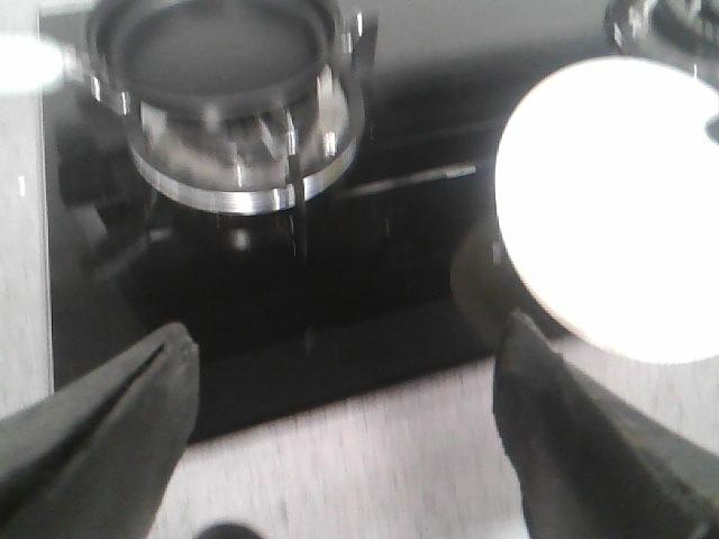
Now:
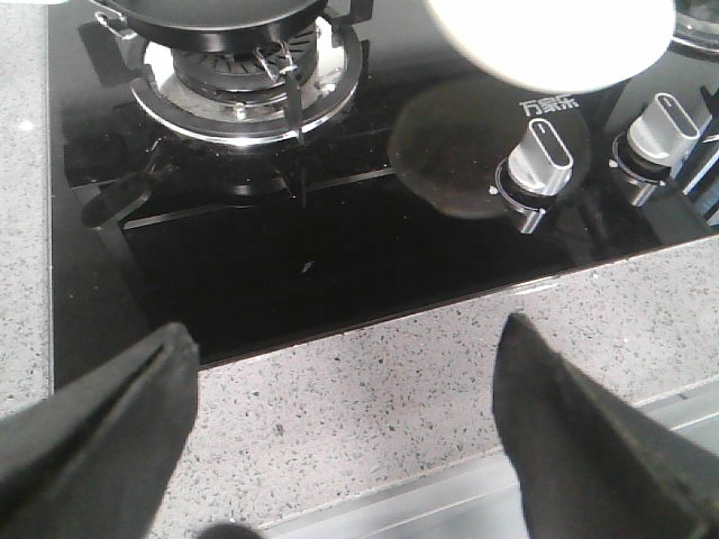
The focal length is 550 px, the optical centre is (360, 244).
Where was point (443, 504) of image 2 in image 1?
out of view
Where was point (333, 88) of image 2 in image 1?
[332, 140]
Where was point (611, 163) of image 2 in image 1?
hidden
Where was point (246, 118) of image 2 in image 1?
[245, 176]
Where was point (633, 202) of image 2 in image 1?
hidden
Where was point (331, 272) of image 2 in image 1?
[333, 340]
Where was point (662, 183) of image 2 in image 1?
hidden
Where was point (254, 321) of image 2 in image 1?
[256, 395]
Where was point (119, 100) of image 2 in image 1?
[117, 155]
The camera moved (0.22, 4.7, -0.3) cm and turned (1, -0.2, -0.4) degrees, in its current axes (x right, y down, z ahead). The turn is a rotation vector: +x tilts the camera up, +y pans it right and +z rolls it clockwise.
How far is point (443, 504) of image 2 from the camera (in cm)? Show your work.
In image 1: out of view, so can't triangulate
Estimated depth ≈ 27.1 cm
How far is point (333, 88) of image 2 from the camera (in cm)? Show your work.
In image 1: (332, 140)
Lens distortion: small
With the camera's turn undone = (332, 140) rotated by (-1, 0.2, 0.4) degrees = (335, 150)
Shift in y = 150 − 88 = 62 px
Pixels from centre = 150 − 244 = -94 px
Depth = (focal length × move down − pixels from centre × move ahead) ÷ shift = (550 × 4.7 − (-94) × (-0.3)) ÷ 62 = (2585 − 28.2) ÷ 62 = 2556.8 ÷ 62 = 41.2 cm
